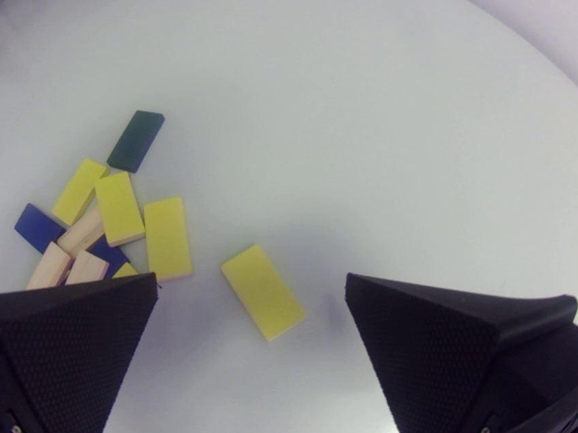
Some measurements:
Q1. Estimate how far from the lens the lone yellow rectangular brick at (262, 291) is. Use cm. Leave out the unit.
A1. 13.7

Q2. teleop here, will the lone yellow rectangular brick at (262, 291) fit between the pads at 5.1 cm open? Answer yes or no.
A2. Yes

